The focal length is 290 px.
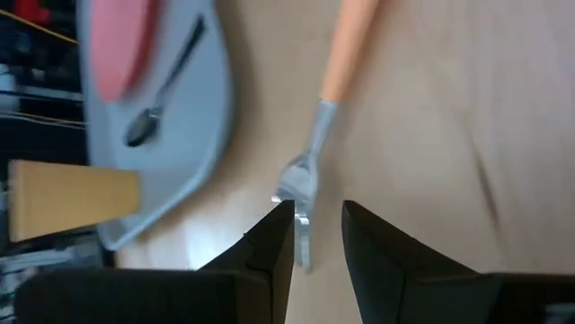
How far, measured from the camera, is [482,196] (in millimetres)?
103

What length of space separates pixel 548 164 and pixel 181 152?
10.21 inches

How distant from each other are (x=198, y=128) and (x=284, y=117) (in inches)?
4.14

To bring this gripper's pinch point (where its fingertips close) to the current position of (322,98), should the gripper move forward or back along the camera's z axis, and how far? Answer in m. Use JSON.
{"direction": "forward", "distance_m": 0.032}

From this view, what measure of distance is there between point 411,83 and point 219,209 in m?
0.165

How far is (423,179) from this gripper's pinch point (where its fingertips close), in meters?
0.047

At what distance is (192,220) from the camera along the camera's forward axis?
0.260 metres

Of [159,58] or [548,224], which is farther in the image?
[159,58]

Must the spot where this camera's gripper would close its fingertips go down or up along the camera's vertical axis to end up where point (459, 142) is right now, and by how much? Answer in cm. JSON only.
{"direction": "up", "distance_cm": 2.7}

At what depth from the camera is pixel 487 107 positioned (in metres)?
0.102

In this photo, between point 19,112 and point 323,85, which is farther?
point 19,112

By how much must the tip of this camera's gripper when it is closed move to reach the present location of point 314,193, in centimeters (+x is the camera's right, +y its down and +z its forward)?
(0.2, -0.5, 3.3)

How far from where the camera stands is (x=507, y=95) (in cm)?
9.8

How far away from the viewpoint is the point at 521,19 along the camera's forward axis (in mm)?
96

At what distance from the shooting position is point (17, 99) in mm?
2034

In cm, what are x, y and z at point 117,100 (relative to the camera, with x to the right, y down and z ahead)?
(-25.4, -9.5, 42.5)

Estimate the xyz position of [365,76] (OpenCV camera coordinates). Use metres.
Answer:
(0.036, -0.042, 0.138)

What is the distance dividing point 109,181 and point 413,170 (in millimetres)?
336

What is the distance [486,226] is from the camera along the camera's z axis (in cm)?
10.2

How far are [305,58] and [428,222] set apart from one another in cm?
10.7

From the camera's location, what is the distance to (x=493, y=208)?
101mm

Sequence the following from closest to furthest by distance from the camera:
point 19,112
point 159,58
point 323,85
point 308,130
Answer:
point 323,85
point 308,130
point 159,58
point 19,112

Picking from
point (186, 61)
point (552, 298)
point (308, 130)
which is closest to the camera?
point (552, 298)

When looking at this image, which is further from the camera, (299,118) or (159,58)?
(159,58)

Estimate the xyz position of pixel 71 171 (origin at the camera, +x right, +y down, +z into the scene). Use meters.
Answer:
(-0.238, 0.007, 0.314)

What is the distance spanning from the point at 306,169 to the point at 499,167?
77mm

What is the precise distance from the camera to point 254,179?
19.6 cm
